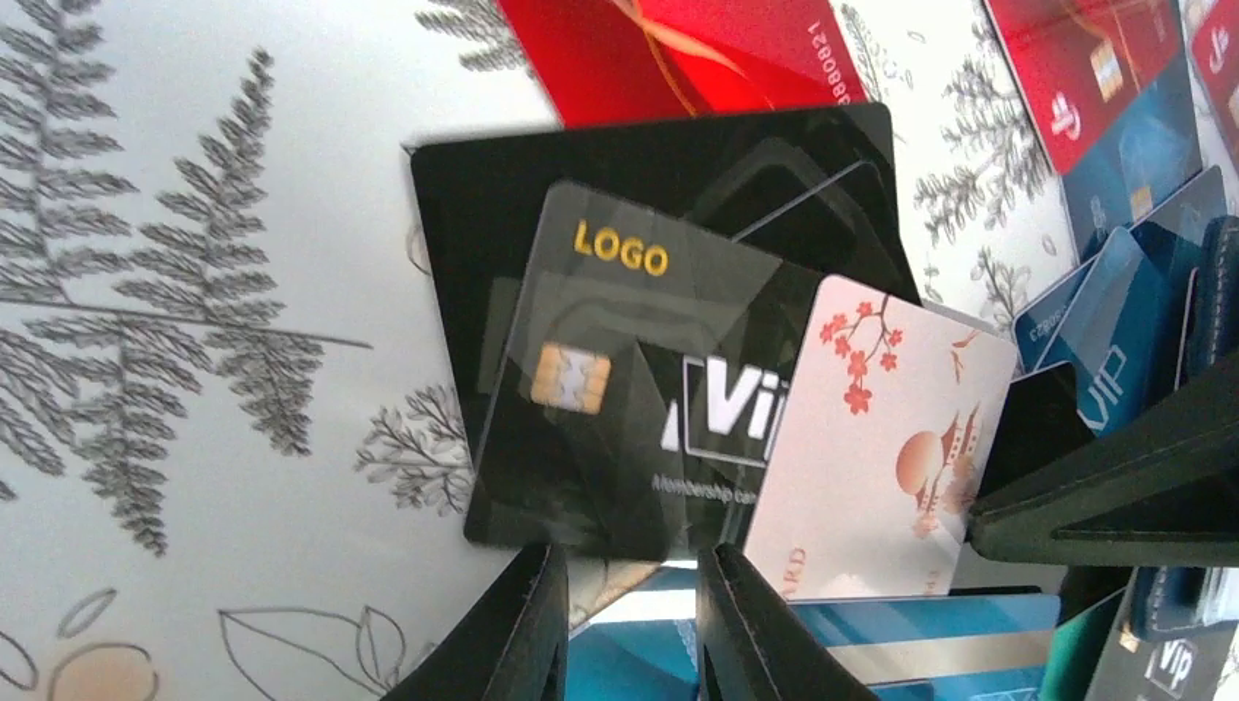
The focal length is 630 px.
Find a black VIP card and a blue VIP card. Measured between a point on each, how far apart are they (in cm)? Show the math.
Black VIP card: pixel (652, 349), depth ~ 9.8 cm
Blue VIP card: pixel (1141, 159), depth ~ 14.9 cm
Gap in the image plane ~ 12.8 cm
Depth gap = 14.9 - 9.8 = 5.1 cm
Straight-line distance = sqrt(gap in the image plane**2 + depth gap**2) = sqrt(12.8**2 + 5.1**2) = 13.8 cm
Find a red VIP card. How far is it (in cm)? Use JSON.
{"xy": [656, 59], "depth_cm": 9.6}
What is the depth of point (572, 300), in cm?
9.3
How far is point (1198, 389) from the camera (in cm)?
11.2
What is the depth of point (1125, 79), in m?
0.14
